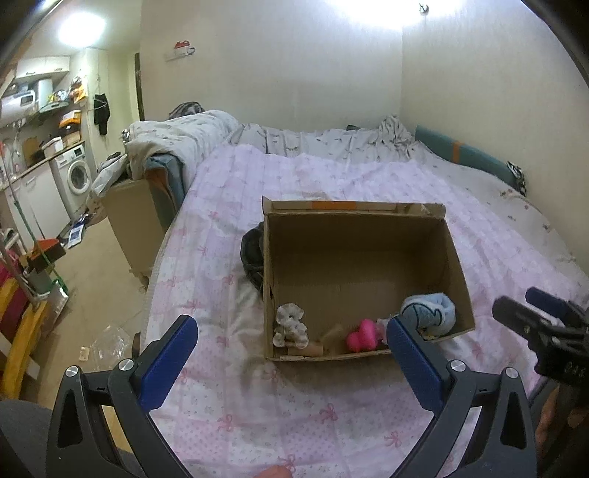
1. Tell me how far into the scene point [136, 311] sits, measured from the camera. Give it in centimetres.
~88.9 cm
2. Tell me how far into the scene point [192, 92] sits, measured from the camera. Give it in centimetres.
~121.9 cm
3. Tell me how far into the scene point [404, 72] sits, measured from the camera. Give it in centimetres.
~127.5 cm
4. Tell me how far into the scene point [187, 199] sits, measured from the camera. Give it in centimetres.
~52.0 cm
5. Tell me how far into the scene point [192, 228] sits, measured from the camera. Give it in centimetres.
~47.9 cm
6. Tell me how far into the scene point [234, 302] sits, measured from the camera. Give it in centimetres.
~36.5 cm
